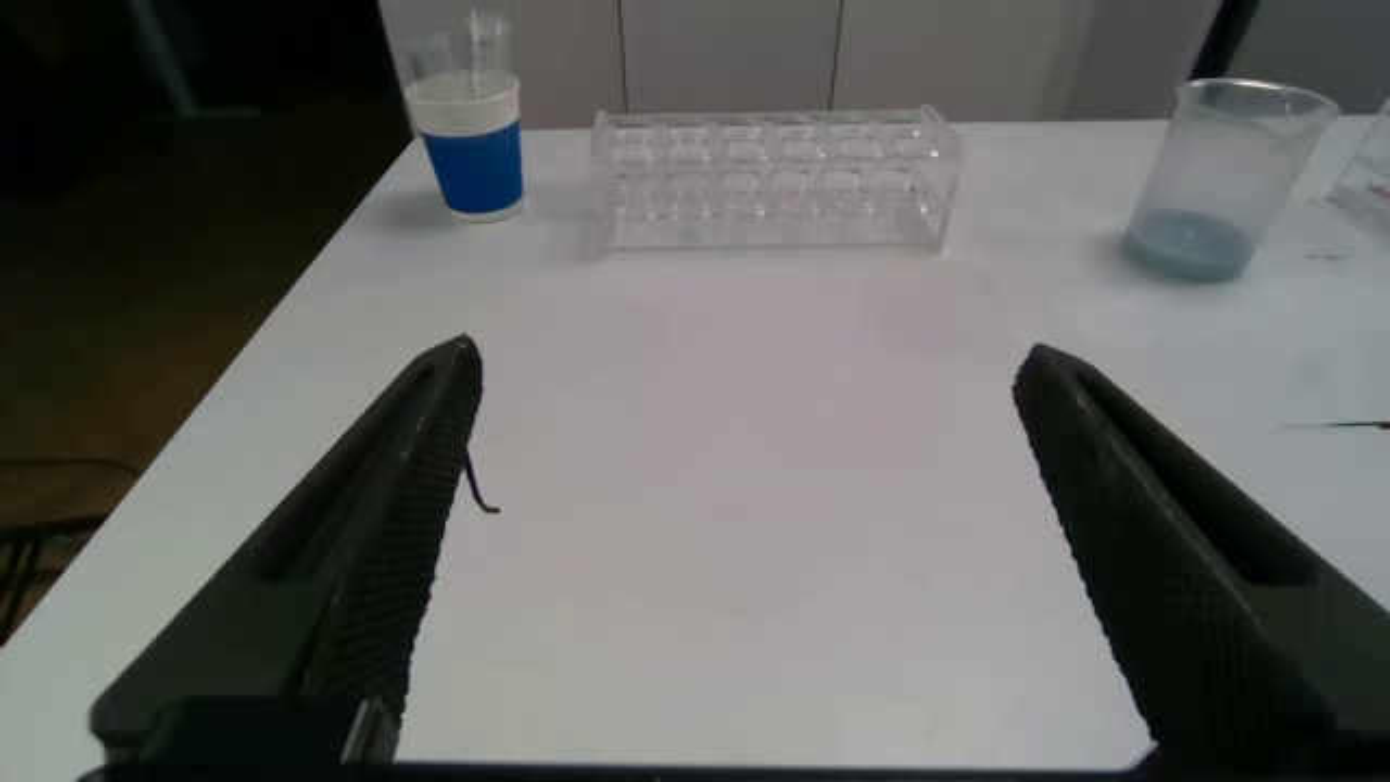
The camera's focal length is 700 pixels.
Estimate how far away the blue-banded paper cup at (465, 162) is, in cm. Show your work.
Physical size: about 10.2 cm
Endpoints: (461, 72), (468, 220)
Apparent size = sqrt((468 - 461)^2 + (220 - 72)^2) = 148 px
Distance from the camera = focal length * physical size / apparent size = 700 * 10.2 / 148 = 48.2 cm
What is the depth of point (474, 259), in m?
0.48
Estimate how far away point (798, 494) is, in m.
0.32
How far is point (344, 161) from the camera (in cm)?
248.3
